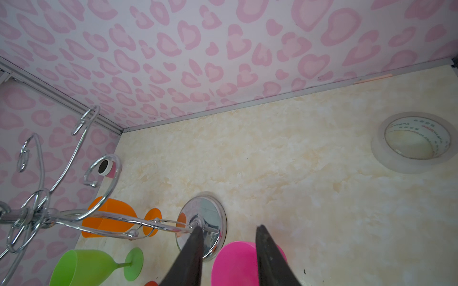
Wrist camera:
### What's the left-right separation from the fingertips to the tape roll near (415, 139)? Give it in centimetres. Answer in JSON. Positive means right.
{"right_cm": 37.3}

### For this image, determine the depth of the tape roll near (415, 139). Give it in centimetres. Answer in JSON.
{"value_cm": 31.4}

